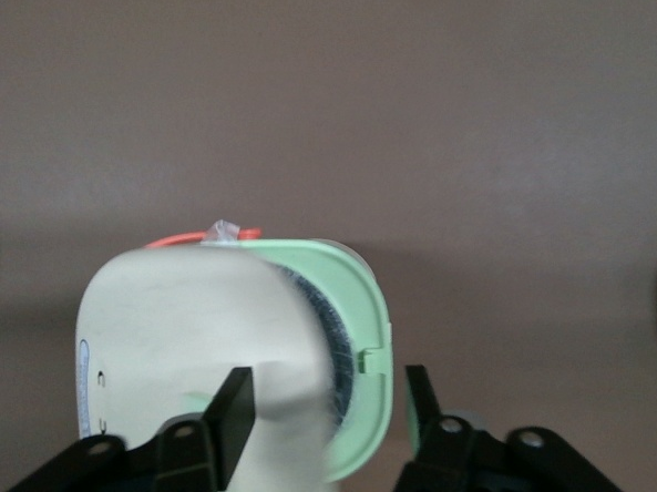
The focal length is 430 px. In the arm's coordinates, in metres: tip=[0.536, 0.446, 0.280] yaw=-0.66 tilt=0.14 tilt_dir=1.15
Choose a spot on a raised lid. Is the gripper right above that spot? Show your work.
Raised lid: pixel (183, 326)
Where the gripper would land: (349, 319)
Gap right in the picture ≈ -0.064 m
Gap up in the picture ≈ 0.014 m
Picture right, in the arm's axes = (cos(yaw), sin(yaw)) = (cos(-0.66), sin(-0.66)) = (0.790, -0.613)
Picture up, in the arm's axes = (-sin(yaw), cos(yaw)) = (0.613, 0.790)
Move = gap right × picture right + gap up × picture up = -0.064 × (0.790, -0.613) + 0.014 × (0.613, 0.790) = (-0.042, 0.050) m
New position = tip + move = (0.536, 0.446) + (-0.042, 0.050) = (0.494, 0.496) m
Length of the move = √((-0.042)² + 0.050²) = 0.065 m
Lined up (within 0.02 m)? 0.065 ≥ 0.02, so no
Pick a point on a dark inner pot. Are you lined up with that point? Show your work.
Dark inner pot: pixel (336, 350)
Where the gripper would land: (349, 319)
Gap right in the picture ≈ -0.008 m
Gap up in the picture ≈ -0.018 m
Picture right, in the arm's axes = (cos(yaw), sin(yaw)) = (cos(-0.66), sin(-0.66)) = (0.790, -0.613)
Picture up, in the arm's axes = (-sin(yaw), cos(yaw)) = (0.613, 0.790)
Move = gap right × picture right + gap up × picture up = -0.008 × (0.790, -0.613) + (-0.018) × (0.613, 0.790) = (-0.017, -0.009) m
New position = tip + move = (0.536, 0.446) + (-0.017, -0.009) = (0.519, 0.437) m
Length of the move = √((-0.017)² + (-0.009)²) = 0.019 m
Lined up (within 0.02 m)? 0.019 < 0.02, so yes
